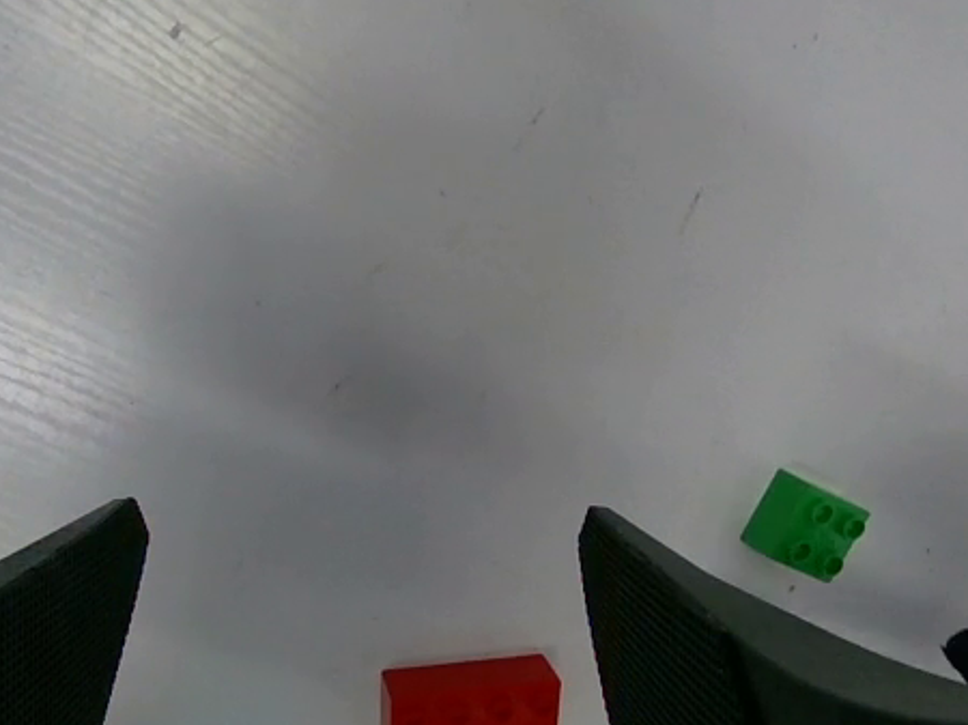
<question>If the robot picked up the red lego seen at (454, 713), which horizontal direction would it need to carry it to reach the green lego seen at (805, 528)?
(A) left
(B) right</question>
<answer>B</answer>
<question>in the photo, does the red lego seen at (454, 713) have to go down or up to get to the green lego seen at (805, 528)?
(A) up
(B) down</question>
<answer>A</answer>
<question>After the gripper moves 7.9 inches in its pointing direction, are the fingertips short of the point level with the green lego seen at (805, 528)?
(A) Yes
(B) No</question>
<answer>B</answer>
